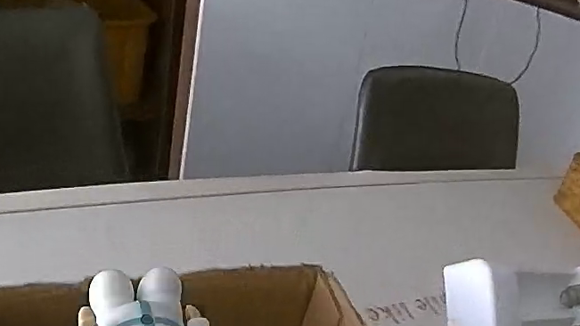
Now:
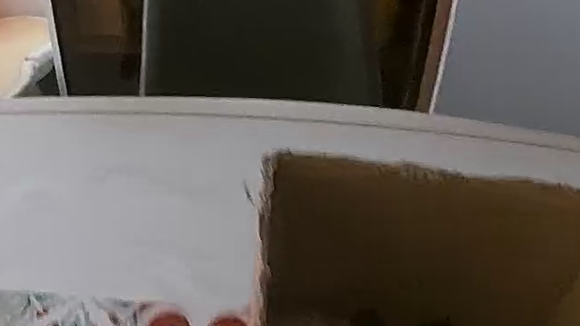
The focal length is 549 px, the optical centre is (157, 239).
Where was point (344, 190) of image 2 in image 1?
[36, 312]
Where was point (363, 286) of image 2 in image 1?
out of view
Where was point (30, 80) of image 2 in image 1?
out of view
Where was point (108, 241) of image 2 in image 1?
out of view
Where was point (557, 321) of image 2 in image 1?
out of view
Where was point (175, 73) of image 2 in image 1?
out of view
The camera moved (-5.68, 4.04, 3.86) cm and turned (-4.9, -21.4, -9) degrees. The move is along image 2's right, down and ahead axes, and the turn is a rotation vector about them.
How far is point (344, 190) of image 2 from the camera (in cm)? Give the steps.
Match in image 1: (36, 312)
Lens distortion: too large to triangulate
Depth ≈ 28.9 cm
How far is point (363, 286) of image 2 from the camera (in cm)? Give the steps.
Match in image 1: out of view, so can't triangulate
Depth ≈ 34.0 cm
